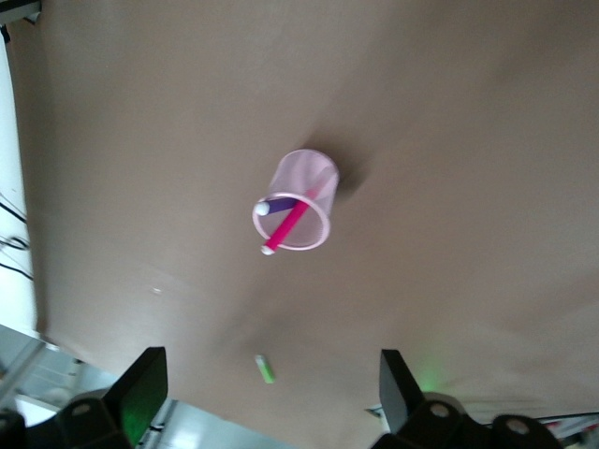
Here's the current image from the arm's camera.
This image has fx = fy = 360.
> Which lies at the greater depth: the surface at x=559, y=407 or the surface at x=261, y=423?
surface at x=261, y=423
